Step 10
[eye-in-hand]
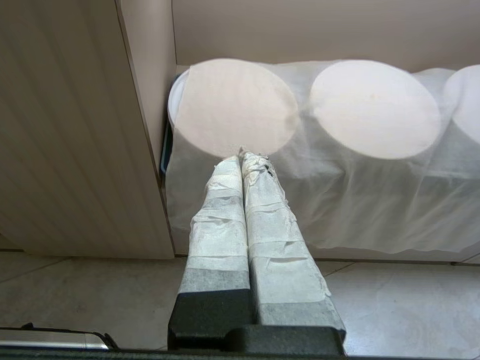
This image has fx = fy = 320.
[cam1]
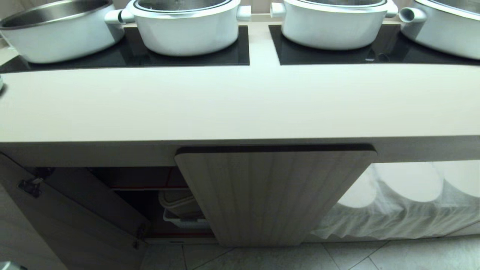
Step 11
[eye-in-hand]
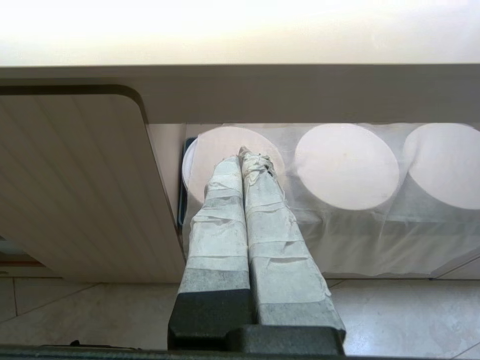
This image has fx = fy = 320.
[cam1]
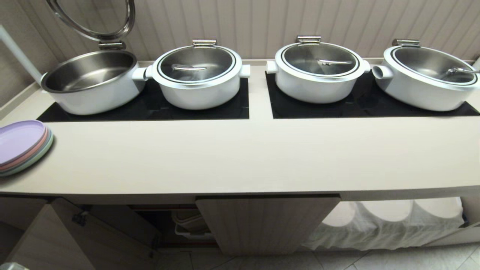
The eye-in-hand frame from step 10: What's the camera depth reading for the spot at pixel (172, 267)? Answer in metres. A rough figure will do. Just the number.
0.91

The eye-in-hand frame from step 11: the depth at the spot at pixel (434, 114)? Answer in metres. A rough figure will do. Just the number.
0.42

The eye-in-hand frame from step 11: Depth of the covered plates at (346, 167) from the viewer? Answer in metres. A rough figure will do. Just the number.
0.78

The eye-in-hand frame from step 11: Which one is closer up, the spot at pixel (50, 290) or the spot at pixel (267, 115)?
spot at pixel (267, 115)

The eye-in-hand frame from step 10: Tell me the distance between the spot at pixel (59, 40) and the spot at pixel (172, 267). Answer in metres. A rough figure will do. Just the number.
0.73

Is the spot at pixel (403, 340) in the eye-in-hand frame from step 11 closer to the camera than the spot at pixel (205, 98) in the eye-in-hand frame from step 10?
no

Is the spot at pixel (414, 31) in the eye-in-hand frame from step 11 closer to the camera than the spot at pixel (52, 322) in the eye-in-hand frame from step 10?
yes

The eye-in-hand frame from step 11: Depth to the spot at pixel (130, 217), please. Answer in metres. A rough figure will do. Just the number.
0.62

